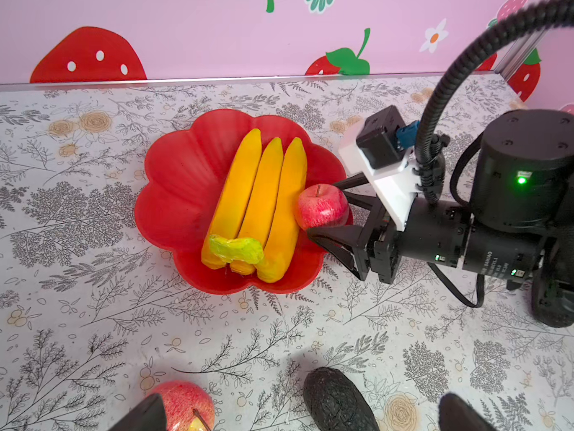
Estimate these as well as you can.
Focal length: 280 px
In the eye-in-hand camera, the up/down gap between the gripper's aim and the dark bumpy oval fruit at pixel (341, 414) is 6.1 inches down.
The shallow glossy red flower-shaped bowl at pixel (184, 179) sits 13.1 inches from the gripper's fingertips.
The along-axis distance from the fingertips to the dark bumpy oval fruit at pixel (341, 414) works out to 4.1 inches.
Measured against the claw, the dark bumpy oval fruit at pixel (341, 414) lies right.
